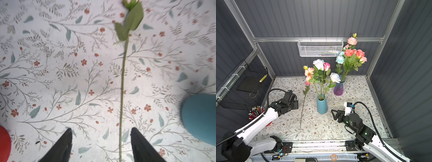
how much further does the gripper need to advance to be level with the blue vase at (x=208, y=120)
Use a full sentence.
The along-axis distance from the fingertips to the blue vase at (x=208, y=120) works out to 2.2 inches.

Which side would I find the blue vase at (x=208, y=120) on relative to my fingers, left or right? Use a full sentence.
To center on the blue vase at (x=208, y=120), the arm must translate right.

